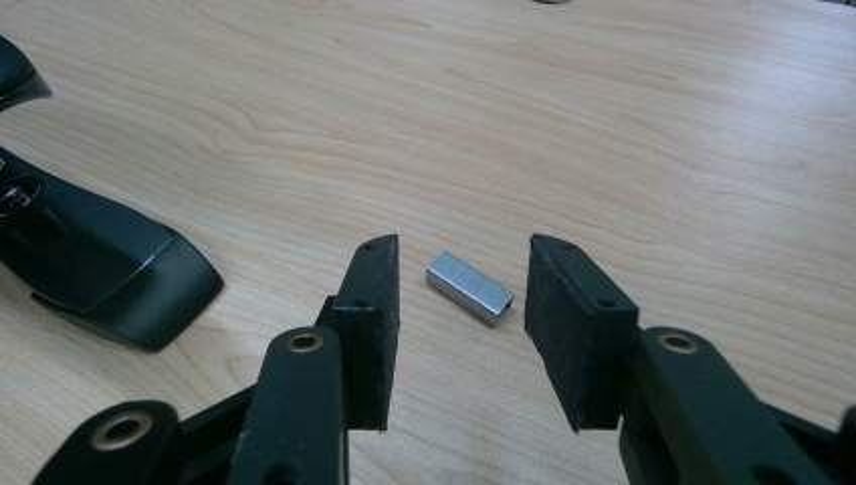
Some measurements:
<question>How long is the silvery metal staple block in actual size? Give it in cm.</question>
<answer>3.5 cm</answer>
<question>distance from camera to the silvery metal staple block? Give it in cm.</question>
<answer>17.4 cm</answer>
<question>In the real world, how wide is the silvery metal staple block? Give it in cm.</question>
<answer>1.5 cm</answer>
